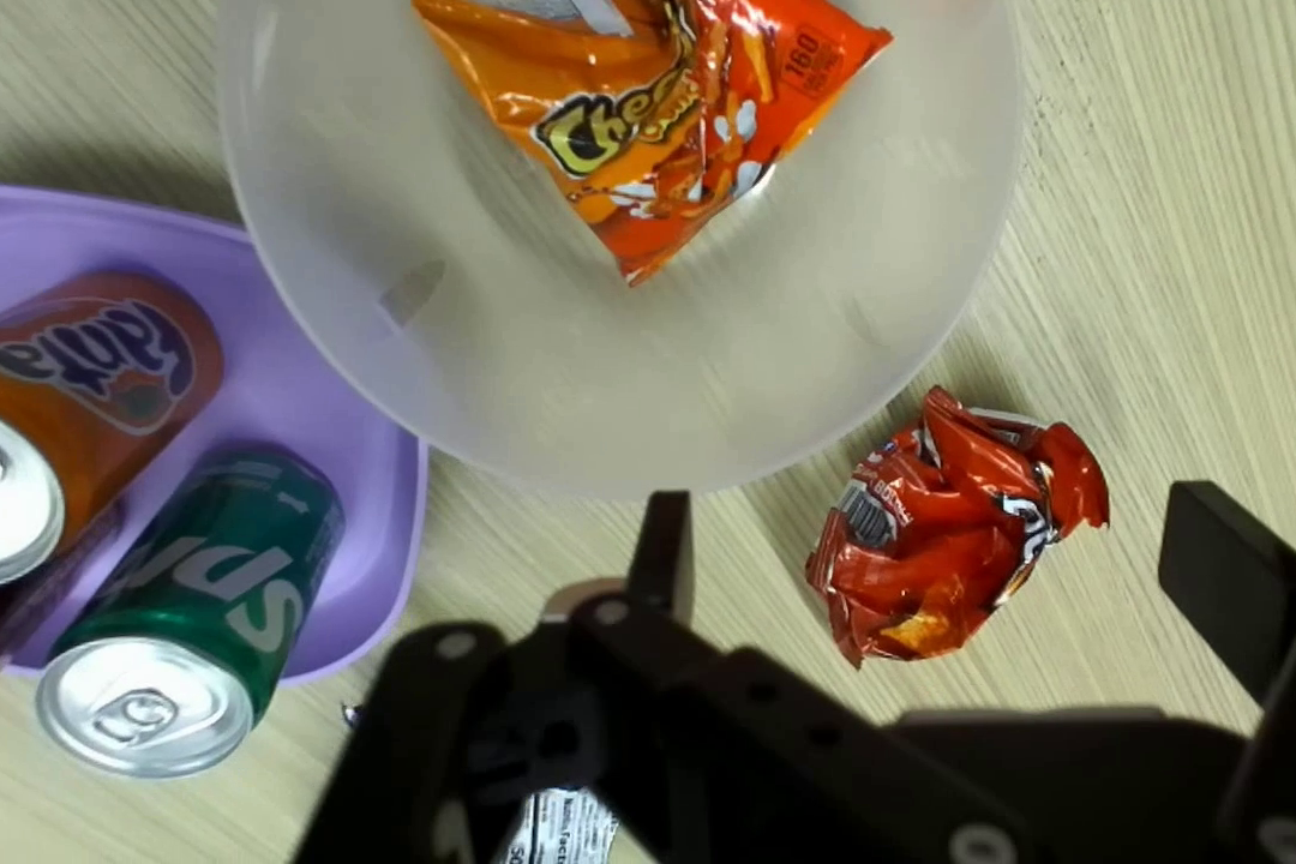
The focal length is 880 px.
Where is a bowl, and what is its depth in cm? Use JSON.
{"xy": [540, 379], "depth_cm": 28.6}
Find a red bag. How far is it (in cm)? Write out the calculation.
Pixel: (948, 545)
Edge pixels: (829, 617), (1057, 424)
Span in the image = √((1057 - 829)² + (617 - 424)²) = 299 px
Real span ≈ 11.7 cm
Distance from the camera = focal length · real span / span in the image = 880 · 11.7 / 299 = 34.4 cm
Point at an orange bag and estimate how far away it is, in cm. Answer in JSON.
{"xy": [665, 137], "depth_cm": 25.5}
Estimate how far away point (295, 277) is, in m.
0.226
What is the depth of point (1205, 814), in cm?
8.4
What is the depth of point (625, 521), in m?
0.368
